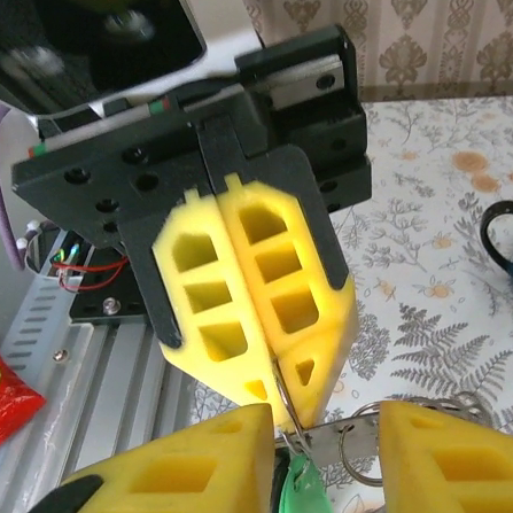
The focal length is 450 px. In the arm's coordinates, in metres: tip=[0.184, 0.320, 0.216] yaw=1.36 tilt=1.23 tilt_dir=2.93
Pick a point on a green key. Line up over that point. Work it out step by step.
Green key: at (297, 498)
Where the gripper would land: (326, 469)
Offset right in the image ≈ -0.007 m
Offset up in the image ≈ -0.006 m
Image right, in the arm's axes = (cos(yaw), sin(yaw)) = (cos(1.36), sin(1.36)) = (0.209, 0.978)
Image up, in the arm's axes = (-sin(yaw), cos(yaw)) = (-0.978, 0.209)
Move = offset right × image right + offset up × image up = -0.007 × (0.209, 0.978) + (-0.006) × (-0.978, 0.209) = (0.004, -0.008) m
Goal = tip + move = (0.184, 0.320) + (0.004, -0.008) = (0.188, 0.312) m
Length of the move = √(0.004² + (-0.008)²) = 0.009 m
Lined up before the move (within 0.02 m)? 0.009 < 0.02, so yes
